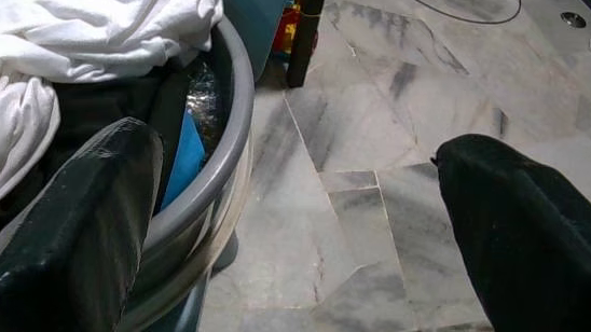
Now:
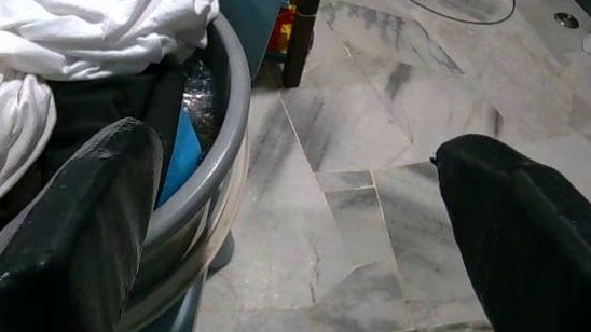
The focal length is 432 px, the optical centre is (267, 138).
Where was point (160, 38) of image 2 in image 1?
[163, 41]
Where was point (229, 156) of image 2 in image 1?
[232, 159]
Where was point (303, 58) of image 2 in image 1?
[307, 58]
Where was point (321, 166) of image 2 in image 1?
[325, 166]
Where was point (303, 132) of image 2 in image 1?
[307, 132]
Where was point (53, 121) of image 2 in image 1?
[56, 123]
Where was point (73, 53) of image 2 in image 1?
[78, 56]
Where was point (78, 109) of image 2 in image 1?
[82, 111]
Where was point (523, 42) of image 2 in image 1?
[529, 42]
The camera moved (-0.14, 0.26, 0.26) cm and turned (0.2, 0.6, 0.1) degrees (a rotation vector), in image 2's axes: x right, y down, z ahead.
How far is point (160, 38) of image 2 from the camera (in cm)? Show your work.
Same point in image 1: (163, 41)
Lens distortion: small
Without the rotation = (163, 41) rotated by (-0.2, -0.6, -0.1) degrees = (158, 43)
Shift in y = 43 - 38 = 5 px, too small to triangulate
Estimated depth: about 31.7 cm
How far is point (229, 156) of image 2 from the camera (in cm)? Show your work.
Same point in image 1: (232, 159)
Lens distortion: small
Without the rotation = (232, 159) rotated by (-0.2, -0.6, -0.1) degrees = (227, 161)
Shift in y = 161 - 156 = 5 px, too small to triangulate
Estimated depth: about 29.4 cm
